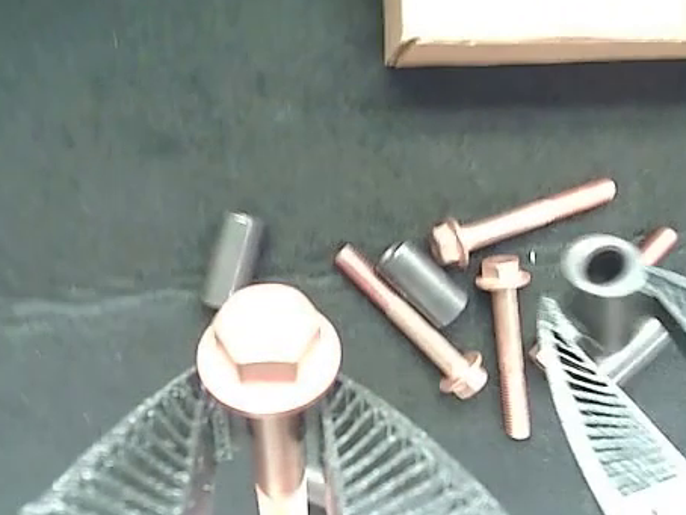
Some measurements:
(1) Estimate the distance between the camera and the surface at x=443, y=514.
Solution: The camera is separated from the surface at x=443, y=514 by 87 millimetres.
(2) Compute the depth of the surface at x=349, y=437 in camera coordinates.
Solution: Looking through the camera, the surface at x=349, y=437 is about 103 millimetres away.
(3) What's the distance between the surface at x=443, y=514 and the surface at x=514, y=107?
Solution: The surface at x=443, y=514 and the surface at x=514, y=107 sit about 192 millimetres from each other.
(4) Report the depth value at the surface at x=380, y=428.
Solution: The distance between the lens and the surface at x=380, y=428 is 103 millimetres.
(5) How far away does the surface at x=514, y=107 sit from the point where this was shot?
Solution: The surface at x=514, y=107 is at a depth of 252 millimetres.
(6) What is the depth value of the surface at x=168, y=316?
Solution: From the viewpoint of this photo, the surface at x=168, y=316 is 248 millimetres away.
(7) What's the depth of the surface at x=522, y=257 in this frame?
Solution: From the lens, the surface at x=522, y=257 is about 259 millimetres away.
